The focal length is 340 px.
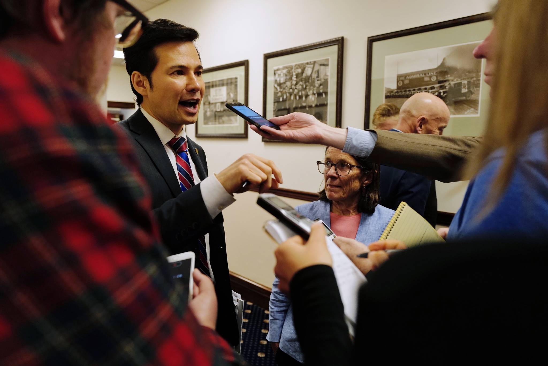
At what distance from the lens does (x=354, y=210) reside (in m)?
2.25

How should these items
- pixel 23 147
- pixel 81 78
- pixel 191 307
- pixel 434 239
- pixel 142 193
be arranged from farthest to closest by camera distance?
1. pixel 434 239
2. pixel 191 307
3. pixel 81 78
4. pixel 142 193
5. pixel 23 147

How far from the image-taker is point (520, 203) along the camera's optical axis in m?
0.55

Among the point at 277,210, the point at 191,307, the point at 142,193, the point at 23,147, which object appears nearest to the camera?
the point at 23,147

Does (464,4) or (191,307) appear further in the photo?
(464,4)

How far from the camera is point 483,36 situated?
2219 millimetres

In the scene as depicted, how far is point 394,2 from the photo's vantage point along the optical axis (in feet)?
8.46

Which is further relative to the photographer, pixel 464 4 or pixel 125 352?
pixel 464 4

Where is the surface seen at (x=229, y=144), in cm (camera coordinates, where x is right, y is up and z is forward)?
(-52, 44, 397)

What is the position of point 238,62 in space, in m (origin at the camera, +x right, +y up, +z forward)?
(-0.39, 1.31, 3.74)

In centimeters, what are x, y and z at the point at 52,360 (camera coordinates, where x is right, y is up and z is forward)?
(-26, -21, 40)

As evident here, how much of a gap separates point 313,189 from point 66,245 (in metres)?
2.87

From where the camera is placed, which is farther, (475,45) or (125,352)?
(475,45)

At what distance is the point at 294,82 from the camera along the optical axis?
3225 millimetres

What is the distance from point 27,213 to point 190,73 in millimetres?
1541

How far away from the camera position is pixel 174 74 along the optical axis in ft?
5.75

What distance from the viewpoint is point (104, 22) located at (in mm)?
588

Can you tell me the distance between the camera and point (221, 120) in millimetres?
4012

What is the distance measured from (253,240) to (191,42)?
7.97ft

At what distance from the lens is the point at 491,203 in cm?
57

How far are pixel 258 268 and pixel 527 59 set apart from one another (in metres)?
3.41

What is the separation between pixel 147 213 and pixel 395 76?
2519 mm

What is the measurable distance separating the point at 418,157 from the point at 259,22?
8.74ft
